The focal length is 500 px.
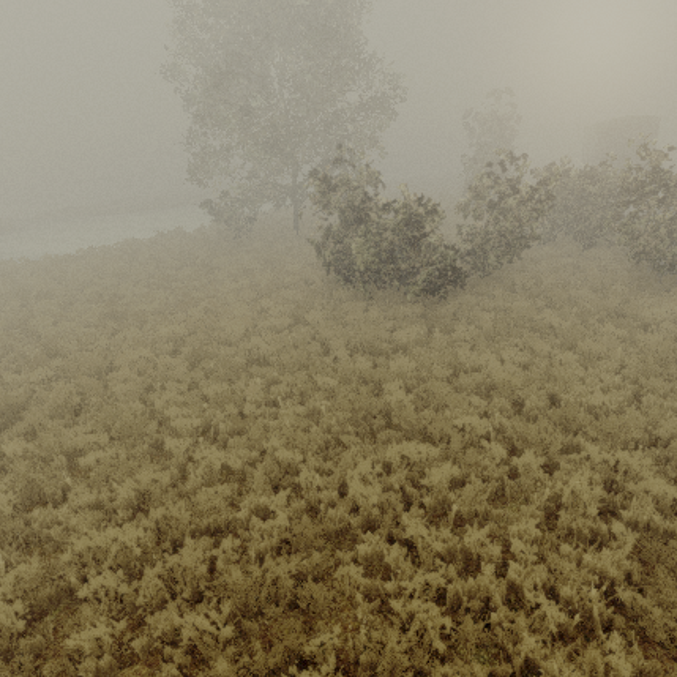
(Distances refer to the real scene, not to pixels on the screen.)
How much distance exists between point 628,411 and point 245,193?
25381mm

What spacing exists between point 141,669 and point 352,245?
11764 mm

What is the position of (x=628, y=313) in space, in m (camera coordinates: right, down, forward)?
(7.60, -0.65, 13.02)

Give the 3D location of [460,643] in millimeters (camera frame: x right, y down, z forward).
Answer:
(1283, 3214, 5200)

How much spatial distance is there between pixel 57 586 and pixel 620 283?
1609 cm

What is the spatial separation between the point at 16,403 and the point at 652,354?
42.9 feet

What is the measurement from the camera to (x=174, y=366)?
1138 cm

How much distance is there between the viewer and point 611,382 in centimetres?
973

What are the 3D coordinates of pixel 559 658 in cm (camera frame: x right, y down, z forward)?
(202, 293, 447)

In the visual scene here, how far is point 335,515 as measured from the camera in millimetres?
6818

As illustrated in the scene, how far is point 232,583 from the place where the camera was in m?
5.59

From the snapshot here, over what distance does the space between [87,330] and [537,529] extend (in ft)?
40.1

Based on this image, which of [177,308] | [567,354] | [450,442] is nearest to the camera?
[450,442]

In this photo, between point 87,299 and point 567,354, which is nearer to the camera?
point 567,354

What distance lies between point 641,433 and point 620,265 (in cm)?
1202

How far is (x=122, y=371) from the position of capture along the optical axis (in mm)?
11551

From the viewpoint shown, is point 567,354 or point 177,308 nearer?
point 567,354

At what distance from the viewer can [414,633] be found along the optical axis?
4.83m

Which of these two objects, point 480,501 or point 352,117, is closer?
point 480,501

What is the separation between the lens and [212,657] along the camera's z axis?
16.8 ft

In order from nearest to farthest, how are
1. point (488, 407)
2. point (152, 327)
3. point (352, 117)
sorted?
point (488, 407)
point (152, 327)
point (352, 117)

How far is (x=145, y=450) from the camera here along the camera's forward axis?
349 inches
